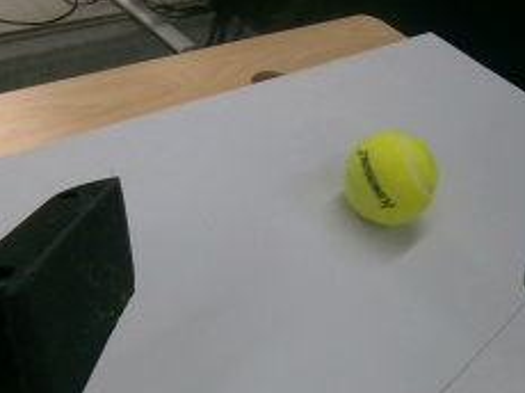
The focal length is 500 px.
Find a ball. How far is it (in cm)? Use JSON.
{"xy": [389, 179], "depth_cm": 32.7}
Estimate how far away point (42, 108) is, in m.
0.411
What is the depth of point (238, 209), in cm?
35.0
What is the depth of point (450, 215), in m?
0.395
